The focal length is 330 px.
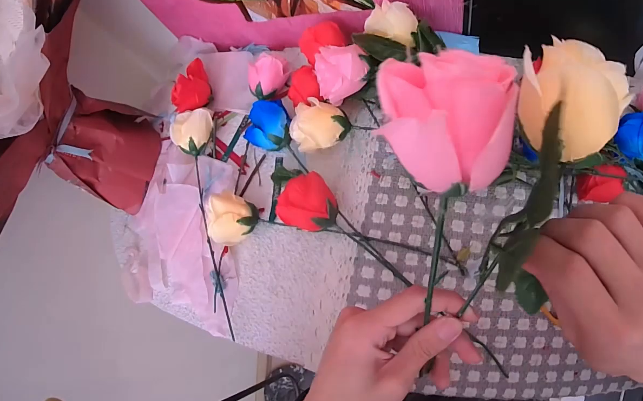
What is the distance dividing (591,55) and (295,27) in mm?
371

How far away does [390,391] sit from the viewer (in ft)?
0.576

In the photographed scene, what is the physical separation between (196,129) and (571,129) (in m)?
0.403

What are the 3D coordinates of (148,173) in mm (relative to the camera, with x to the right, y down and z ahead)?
(-274, -32, 470)

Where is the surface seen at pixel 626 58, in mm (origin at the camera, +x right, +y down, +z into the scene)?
(380, -178, 260)

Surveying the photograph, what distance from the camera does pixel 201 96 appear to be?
0.418 meters

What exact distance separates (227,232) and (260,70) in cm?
19.6

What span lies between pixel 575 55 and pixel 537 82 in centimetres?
2.2

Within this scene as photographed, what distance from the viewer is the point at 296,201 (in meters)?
0.321

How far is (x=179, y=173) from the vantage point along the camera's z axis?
428 mm

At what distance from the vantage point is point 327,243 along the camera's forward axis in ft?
1.181

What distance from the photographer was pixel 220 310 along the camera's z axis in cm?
37.9

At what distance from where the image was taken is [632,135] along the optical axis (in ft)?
0.736

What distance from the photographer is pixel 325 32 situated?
334mm

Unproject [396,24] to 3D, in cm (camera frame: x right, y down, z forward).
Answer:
(6.3, -16.4, 27.3)

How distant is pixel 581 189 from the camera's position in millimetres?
253

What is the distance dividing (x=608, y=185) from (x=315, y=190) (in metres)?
0.295
